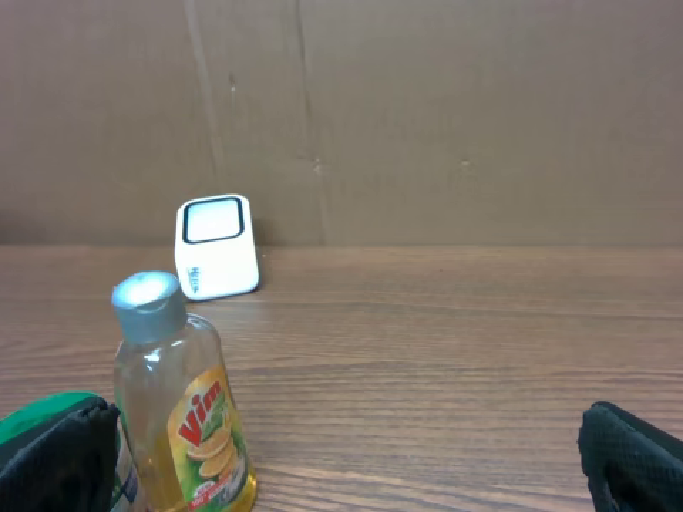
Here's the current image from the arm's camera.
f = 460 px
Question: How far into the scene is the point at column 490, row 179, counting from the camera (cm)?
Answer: Roughly 57.4 centimeters

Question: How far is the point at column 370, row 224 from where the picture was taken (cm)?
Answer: Roughly 63.6 centimeters

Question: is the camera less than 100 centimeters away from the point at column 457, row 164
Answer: Yes

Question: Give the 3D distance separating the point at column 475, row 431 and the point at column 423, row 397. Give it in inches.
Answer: Roughly 2.0 inches

